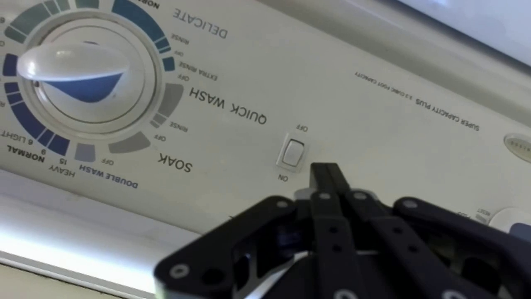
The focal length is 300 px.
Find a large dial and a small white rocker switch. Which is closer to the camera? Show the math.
Large dial: pixel (89, 74), depth ≈ 14.1 cm
Small white rocker switch: pixel (293, 153), depth ≈ 18.7 cm
Compare the depths: 14.1 < 18.7
Closer: large dial
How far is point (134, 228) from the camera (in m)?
0.170
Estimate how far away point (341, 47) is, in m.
0.195
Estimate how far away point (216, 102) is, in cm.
17.9
